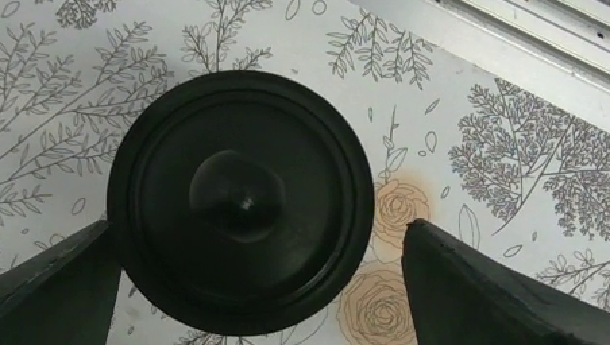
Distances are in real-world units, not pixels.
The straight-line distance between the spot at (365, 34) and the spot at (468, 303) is 0.170 metres.
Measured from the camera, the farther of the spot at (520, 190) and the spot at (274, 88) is the spot at (520, 190).
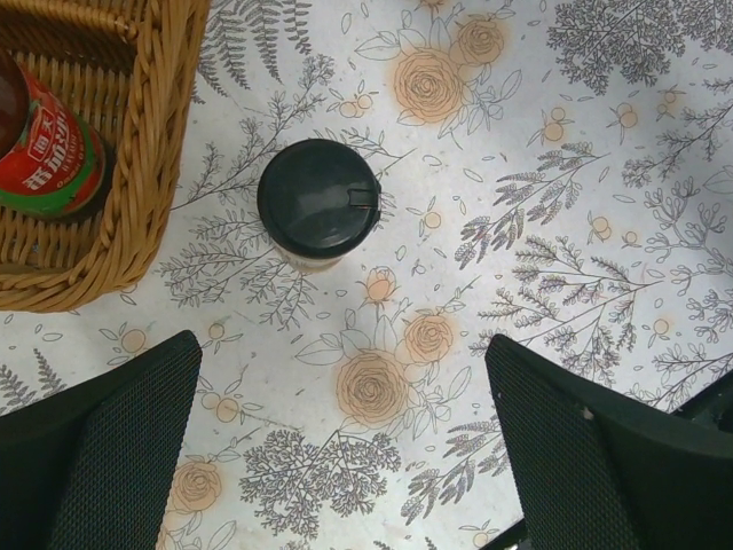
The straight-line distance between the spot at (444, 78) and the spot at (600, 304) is 0.157 metres.
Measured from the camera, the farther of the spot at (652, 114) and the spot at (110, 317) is the spot at (652, 114).
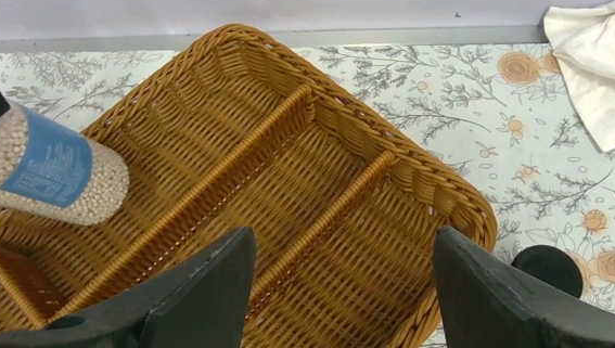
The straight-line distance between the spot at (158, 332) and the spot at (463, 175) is 0.365 metres.
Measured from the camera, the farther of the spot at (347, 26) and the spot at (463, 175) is the spot at (347, 26).
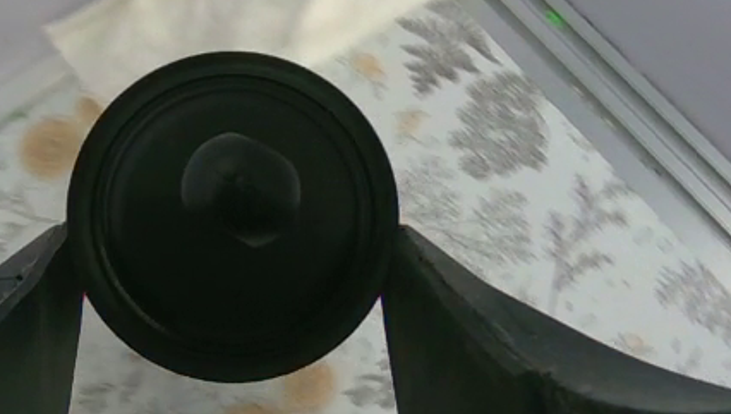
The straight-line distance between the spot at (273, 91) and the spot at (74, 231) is 0.044 metres.
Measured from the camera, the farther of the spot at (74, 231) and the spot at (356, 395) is the spot at (356, 395).
